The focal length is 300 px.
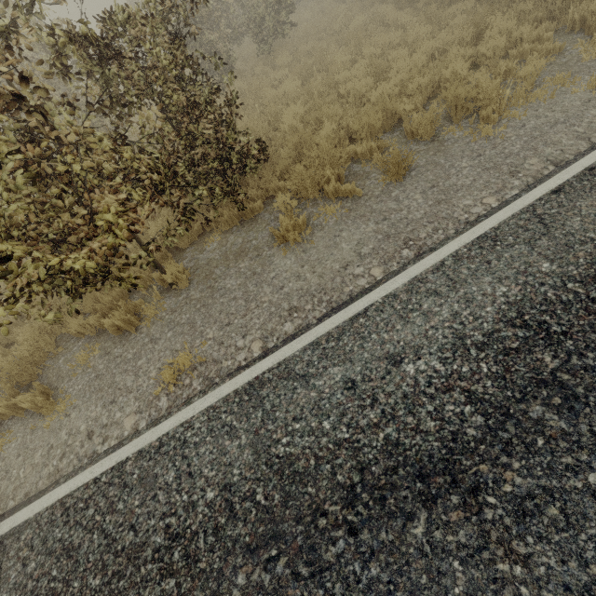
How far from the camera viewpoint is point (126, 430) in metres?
3.96

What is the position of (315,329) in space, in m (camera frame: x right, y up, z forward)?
(0.22, -0.40, 3.82)

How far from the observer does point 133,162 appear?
3953 mm

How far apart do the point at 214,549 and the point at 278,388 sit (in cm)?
153

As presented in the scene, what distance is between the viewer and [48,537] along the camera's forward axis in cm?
327

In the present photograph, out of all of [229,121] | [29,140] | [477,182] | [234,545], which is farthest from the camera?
[229,121]

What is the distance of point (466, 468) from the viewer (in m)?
2.44

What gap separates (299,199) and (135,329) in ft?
12.7

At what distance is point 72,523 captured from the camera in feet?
10.8

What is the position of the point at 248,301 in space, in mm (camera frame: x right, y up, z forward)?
(-788, -52, 4711)

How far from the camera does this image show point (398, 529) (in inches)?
92.6

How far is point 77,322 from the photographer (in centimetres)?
517

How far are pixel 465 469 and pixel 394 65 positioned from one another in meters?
9.06

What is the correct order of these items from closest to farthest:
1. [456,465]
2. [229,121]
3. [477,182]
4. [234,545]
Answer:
[456,465]
[234,545]
[477,182]
[229,121]

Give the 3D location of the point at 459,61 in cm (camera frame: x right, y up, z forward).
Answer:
(336, 491, 620)

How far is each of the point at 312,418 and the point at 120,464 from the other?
2.42 meters

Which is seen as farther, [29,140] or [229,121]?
[229,121]

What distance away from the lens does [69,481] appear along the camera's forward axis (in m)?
3.64

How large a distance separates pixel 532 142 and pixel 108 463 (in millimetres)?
7682

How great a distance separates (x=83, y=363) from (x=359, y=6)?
605 inches

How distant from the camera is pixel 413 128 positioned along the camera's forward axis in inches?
227

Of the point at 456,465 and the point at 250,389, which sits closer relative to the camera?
the point at 456,465

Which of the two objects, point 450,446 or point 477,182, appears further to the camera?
point 477,182
